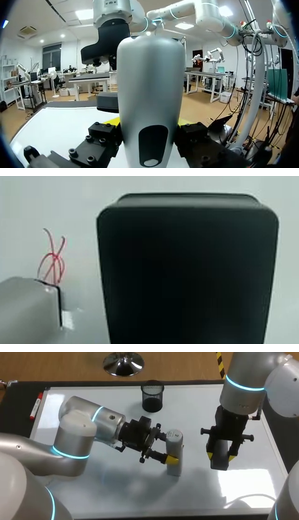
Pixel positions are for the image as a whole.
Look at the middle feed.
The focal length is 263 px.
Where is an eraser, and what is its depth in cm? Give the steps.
Location: (188, 313)
Opposite edges: (107, 326), (266, 326)
Span in the image = 266 - 107 = 159 px
Actual span ≈ 5.0 cm
Distance from the camera = focal length * actual span / span in the image = 263 * 5.0 / 159 = 8.3 cm
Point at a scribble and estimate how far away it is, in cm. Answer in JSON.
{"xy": [52, 262], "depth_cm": 20.6}
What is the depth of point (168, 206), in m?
0.068
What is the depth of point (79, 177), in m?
0.189
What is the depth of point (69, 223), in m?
0.197
